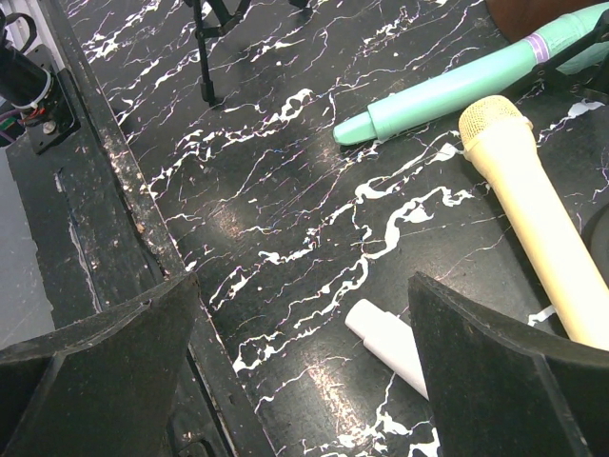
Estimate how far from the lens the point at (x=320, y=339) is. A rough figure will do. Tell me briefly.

About 300 millimeters.

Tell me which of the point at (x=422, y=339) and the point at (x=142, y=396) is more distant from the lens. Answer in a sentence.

The point at (x=422, y=339) is farther.

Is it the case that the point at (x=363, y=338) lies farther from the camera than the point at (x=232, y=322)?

no

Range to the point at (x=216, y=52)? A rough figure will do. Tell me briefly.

About 444 millimeters.

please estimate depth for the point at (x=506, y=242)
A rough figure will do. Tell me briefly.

282 millimeters, roughly.

